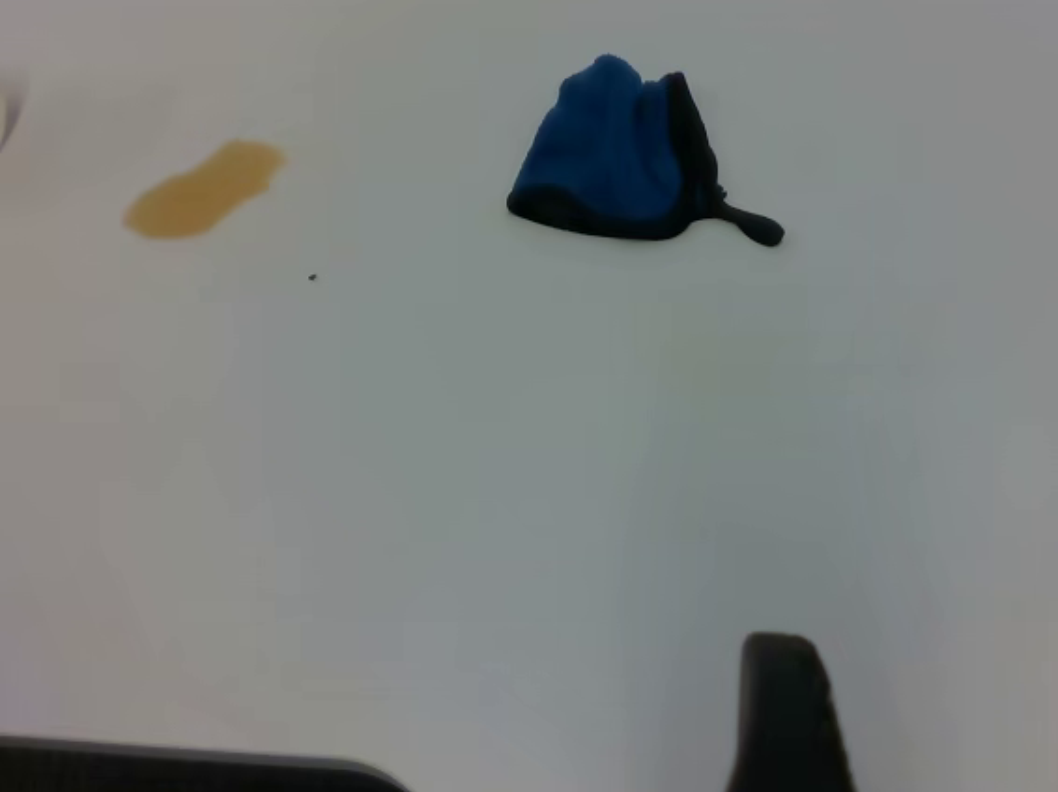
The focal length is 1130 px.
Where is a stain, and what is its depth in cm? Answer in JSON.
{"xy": [202, 189], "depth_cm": 63.3}
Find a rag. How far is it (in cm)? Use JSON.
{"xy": [610, 161], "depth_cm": 62.3}
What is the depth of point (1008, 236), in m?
0.610
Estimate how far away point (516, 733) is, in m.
0.471
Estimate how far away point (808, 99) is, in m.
0.667
